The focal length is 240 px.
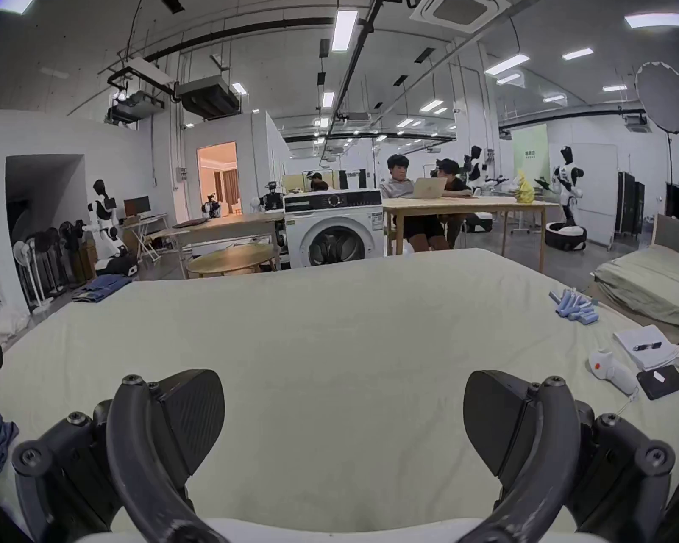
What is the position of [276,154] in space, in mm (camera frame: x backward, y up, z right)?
(-6549, 3497, -1900)

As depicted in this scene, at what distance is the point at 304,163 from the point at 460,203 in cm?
727.3

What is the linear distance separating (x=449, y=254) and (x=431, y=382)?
2.460 feet

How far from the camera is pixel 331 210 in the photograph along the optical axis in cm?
134.2

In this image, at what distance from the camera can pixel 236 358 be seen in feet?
1.432

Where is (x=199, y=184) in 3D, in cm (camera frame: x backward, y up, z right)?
(-537.4, 225.2, -369.7)

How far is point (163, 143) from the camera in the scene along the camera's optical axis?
4.262 meters

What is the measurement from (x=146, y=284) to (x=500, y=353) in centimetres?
127.6

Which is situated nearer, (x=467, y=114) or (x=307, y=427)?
(x=307, y=427)

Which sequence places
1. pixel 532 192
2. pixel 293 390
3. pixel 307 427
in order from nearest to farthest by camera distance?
pixel 307 427
pixel 293 390
pixel 532 192

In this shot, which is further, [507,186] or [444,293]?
[507,186]

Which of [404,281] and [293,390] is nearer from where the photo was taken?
[293,390]

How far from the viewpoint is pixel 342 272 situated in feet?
2.892

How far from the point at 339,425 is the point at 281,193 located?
8.850ft

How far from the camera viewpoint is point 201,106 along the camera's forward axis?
155.71 inches

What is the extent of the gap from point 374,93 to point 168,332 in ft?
32.351

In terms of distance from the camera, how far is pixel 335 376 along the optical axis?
15.20 inches

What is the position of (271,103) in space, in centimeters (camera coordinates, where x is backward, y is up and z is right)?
(-695.9, 590.0, -244.5)

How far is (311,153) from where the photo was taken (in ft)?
24.714

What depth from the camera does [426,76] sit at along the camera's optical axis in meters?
5.054

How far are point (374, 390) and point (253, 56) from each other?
8017mm

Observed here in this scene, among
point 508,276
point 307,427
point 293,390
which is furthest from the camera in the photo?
point 508,276

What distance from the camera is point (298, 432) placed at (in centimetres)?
28.0
